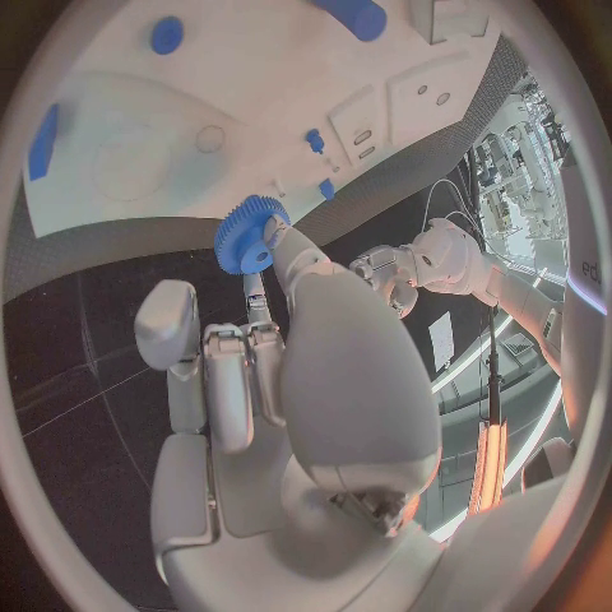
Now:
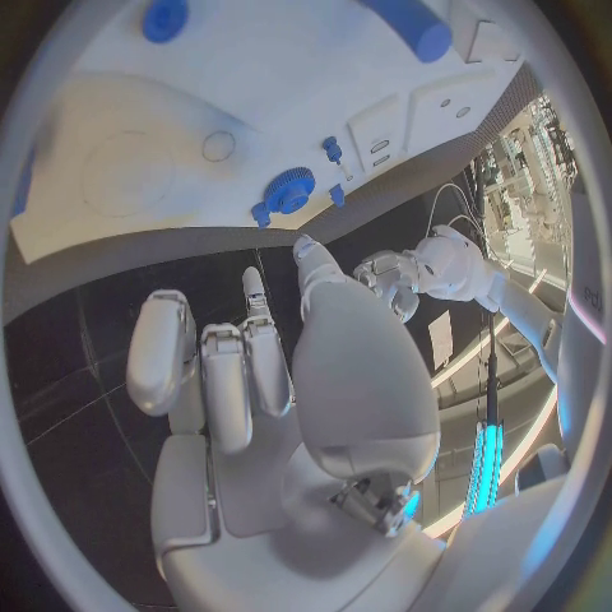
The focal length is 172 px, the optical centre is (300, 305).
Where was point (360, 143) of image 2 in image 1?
[342, 134]
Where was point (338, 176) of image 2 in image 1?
[325, 169]
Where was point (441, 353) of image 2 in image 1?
[442, 355]
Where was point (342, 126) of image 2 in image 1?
[322, 119]
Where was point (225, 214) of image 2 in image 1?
[219, 206]
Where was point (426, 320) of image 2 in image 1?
[426, 321]
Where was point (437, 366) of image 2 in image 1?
[439, 368]
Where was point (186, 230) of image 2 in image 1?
[184, 219]
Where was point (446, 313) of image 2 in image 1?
[447, 314]
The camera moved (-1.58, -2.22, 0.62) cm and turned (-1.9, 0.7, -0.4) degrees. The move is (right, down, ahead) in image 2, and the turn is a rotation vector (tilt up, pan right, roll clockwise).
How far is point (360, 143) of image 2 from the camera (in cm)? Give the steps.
Same point in image 1: (342, 134)
Lens distortion: too large to triangulate
Estimated depth ~ 13.7 cm
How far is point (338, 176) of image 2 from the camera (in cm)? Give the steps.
Same point in image 1: (325, 169)
Lens distortion: too large to triangulate
Estimated depth ~ 20.6 cm
